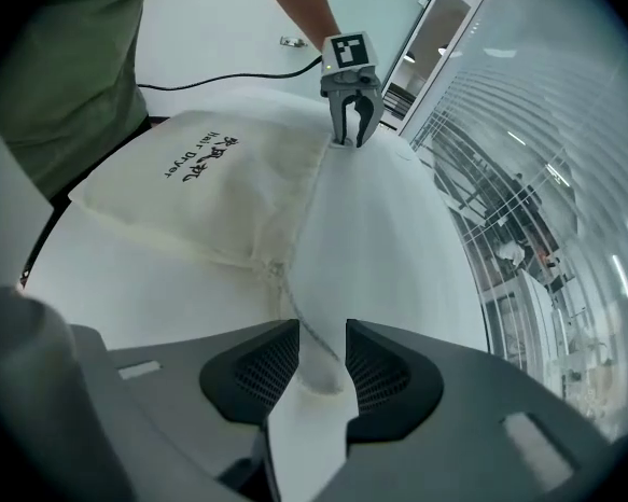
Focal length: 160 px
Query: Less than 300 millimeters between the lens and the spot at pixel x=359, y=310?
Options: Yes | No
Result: Yes
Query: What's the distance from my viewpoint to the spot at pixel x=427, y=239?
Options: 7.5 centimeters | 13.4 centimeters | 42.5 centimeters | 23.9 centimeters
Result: 23.9 centimeters
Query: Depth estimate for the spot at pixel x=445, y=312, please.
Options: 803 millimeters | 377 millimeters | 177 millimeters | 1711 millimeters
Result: 177 millimeters
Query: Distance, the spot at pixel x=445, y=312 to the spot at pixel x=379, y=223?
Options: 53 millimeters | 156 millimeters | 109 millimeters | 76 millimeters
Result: 156 millimeters
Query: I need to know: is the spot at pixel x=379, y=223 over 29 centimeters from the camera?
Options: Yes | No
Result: No
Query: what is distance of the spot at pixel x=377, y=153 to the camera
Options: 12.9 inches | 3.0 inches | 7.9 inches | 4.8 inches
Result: 12.9 inches
